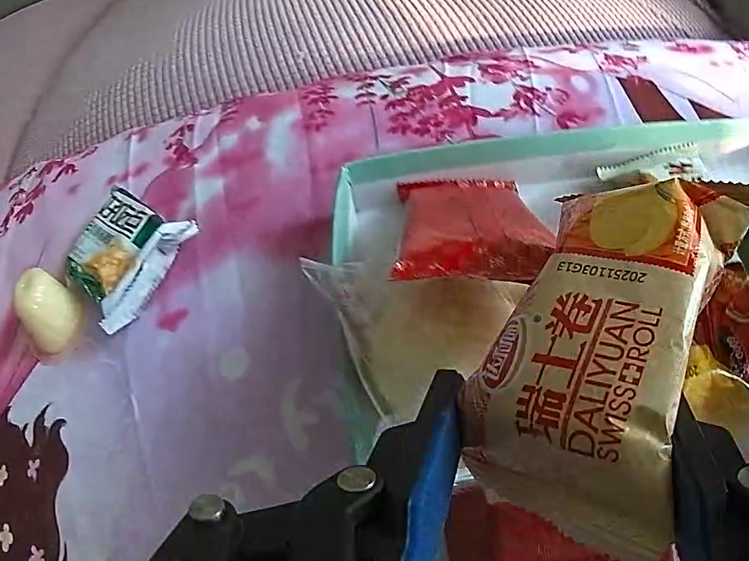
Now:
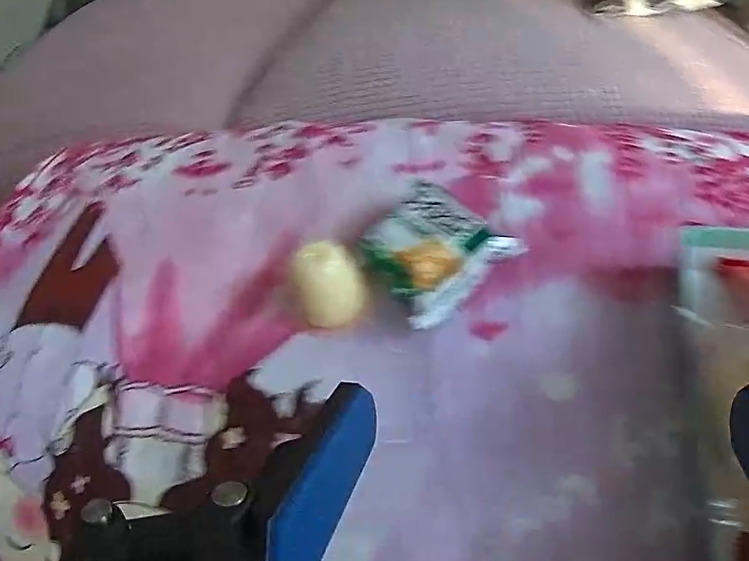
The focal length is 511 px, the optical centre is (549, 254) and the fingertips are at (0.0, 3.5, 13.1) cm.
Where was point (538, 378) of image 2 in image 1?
[215, 359]
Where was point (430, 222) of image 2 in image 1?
[115, 225]
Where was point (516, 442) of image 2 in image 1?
[195, 430]
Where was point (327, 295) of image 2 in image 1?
[42, 321]
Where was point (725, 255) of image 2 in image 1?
[402, 184]
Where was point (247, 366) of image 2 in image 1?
[5, 406]
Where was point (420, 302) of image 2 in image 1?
[105, 306]
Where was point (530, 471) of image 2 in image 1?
[208, 458]
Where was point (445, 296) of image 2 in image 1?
[127, 295]
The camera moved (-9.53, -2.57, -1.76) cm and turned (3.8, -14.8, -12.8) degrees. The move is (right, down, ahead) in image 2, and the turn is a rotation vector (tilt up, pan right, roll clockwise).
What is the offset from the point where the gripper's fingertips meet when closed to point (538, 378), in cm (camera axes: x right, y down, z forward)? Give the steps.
Match in image 1: (215, 359)
Lens distortion: too large to triangulate
Depth ≈ 22.7 cm
Right of the camera = (x − centre x) × depth ÷ focal length = (538 − 549) × 22.7 ÷ 511 = -0.5 cm
Down from the camera = (y − centre y) × depth ÷ focal length = (378 − 254) × 22.7 ÷ 511 = 5.5 cm
From the fingertips = (right, down, depth) − fingertips = (-0.5, 5.5, 22.7) − (0.0, 3.5, 13.1) = (-0.5, 2.0, 9.6) cm
Between the fingers? no
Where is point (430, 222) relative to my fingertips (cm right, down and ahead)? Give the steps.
Match in image 1: (115, 225)
Lens distortion: too large to triangulate
Depth ≈ 25.4 cm
Right of the camera = (x − centre x) × depth ÷ focal length = (430 − 549) × 25.4 ÷ 511 = -5.9 cm
Down from the camera = (y − centre y) × depth ÷ focal length = (222 − 254) × 25.4 ÷ 511 = -1.6 cm
From the fingertips = (right, down, depth) − fingertips = (-5.9, -1.6, 25.4) − (0.0, 3.5, 13.1) = (-5.9, -5.1, 12.3) cm
Between the fingers? no
